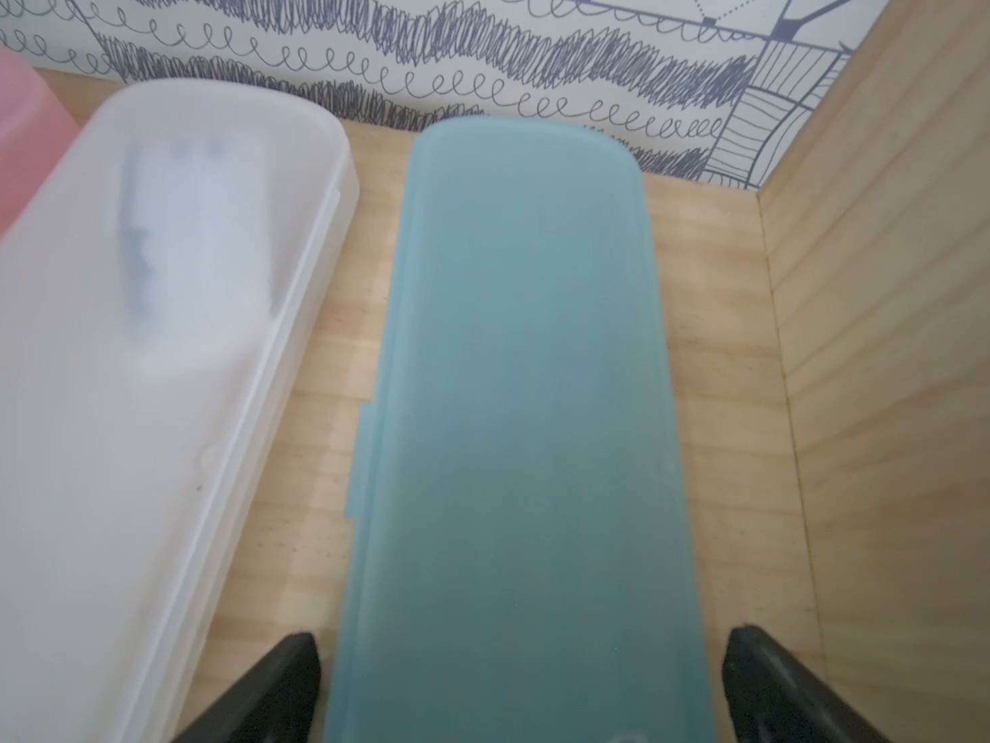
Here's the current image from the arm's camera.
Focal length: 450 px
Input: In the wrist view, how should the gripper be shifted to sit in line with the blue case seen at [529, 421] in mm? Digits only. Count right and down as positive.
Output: +2, -33
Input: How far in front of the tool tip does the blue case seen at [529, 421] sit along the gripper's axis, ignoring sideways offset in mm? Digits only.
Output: 34
